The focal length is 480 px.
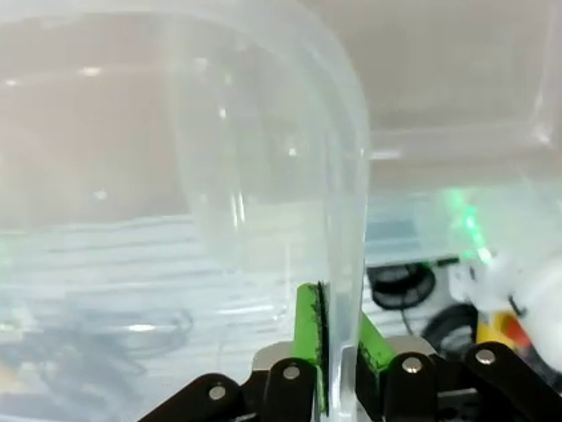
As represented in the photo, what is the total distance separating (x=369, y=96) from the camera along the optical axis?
0.362 m

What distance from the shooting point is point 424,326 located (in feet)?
2.459

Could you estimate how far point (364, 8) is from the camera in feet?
1.049

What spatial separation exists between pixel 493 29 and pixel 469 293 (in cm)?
41.7

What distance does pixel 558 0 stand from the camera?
31.5 cm

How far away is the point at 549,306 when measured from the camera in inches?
17.50

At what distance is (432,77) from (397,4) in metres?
0.067

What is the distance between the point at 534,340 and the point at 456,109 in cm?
28.4

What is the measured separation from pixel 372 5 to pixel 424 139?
0.400 ft

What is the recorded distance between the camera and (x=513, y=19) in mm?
326

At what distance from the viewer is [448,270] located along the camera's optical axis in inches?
25.11

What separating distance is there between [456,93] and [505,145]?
0.245 feet

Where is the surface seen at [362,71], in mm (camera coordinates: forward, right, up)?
(349, 60, 105)

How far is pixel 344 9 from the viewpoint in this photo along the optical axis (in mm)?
320

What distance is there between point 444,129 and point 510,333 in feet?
1.413

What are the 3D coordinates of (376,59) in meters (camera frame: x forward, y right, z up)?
(0.344, 0.070, 0.113)

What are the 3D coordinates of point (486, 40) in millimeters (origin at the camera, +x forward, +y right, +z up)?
(336, 157, 132)

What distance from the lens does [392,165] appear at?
40.1cm
